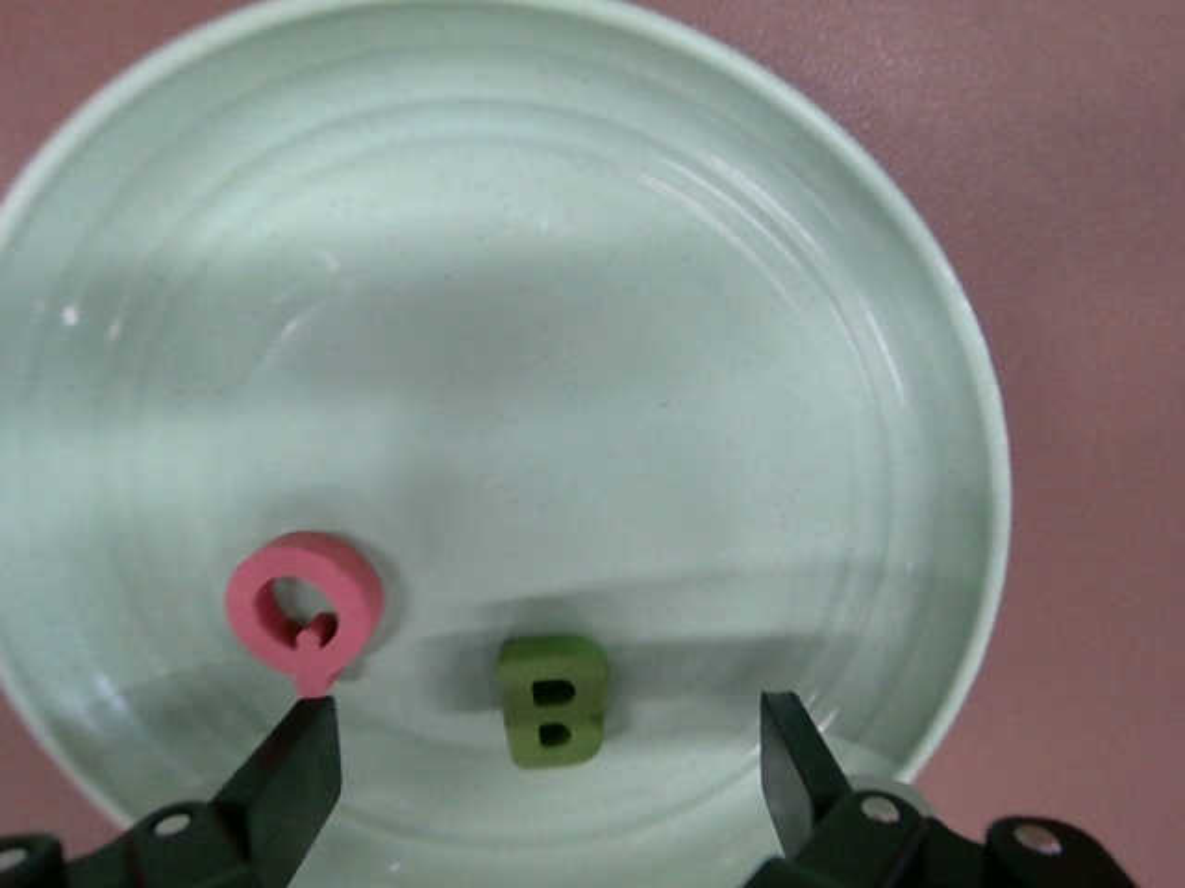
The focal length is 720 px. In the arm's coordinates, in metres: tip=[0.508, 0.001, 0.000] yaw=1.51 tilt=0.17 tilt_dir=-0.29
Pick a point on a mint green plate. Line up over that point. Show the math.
Mint green plate: pixel (556, 280)
Spot straight below the gripper: (549, 707)
Offset right in the image ~ 0.004 m
Offset up in the image ~ 0.095 m
Image right, in the arm's axes = (cos(yaw), sin(yaw)) = (cos(1.51), sin(1.51)) = (0.061, 0.998)
Image up, in the arm's axes = (-sin(yaw), cos(yaw)) = (-0.998, 0.061)
Move = offset right * image right + offset up * image up = 0.004 * (0.061, 0.998) + 0.095 * (-0.998, 0.061) = (-0.095, 0.010) m
Target = tip + move = (0.508, 0.001) + (-0.095, 0.010) = (0.413, 0.011) m
Distance to move = sqrt((-0.095)**2 + 0.010**2) = 0.096 m
Lined up already (within 0.02 m)? 0.096 >= 0.02, so no
